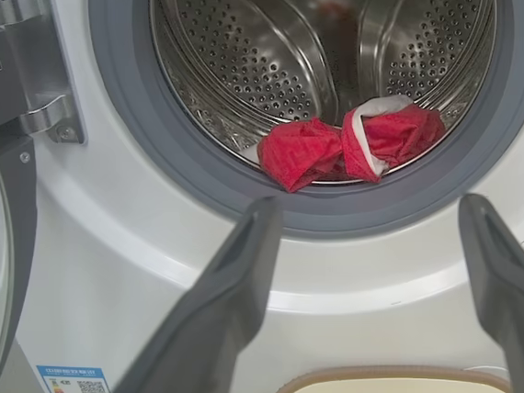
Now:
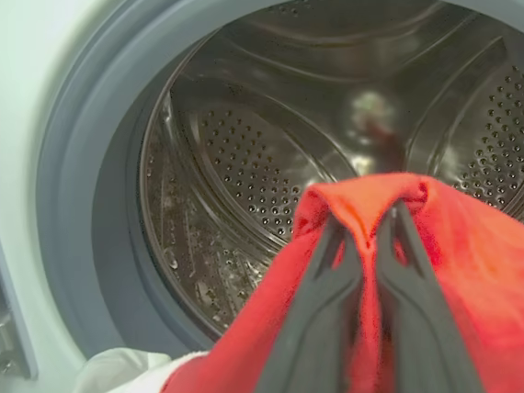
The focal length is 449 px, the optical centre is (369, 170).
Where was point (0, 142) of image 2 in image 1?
out of view
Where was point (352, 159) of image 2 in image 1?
[314, 29]
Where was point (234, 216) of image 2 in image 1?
[209, 84]
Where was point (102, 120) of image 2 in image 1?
out of view
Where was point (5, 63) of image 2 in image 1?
out of view
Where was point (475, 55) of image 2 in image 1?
out of view
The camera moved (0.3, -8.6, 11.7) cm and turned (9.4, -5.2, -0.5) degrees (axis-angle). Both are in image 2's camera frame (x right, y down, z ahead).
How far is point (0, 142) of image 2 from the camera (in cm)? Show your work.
In image 1: out of view, so can't triangulate
Depth by eye ≈ 21.0 cm
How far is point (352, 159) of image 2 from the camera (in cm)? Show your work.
In image 1: (314, 29)
Lens distortion: small
Corrected for the turn = (314, 29) rotated by (-9.4, 5.2, 0.5) degrees = (357, 107)
Parallax in y = 107 − 159 = -52 px
Pixels from centre = 107 − 170 = -63 px
Depth = (focal length × move down − pixels from centre × move ahead) / parallax = (449 × (-8.6) − (-63) × 11.7) / (-52) = (-3861.4 − (-737.1)) / (-52) = -3124.3 / (-52) = 60.1 cm
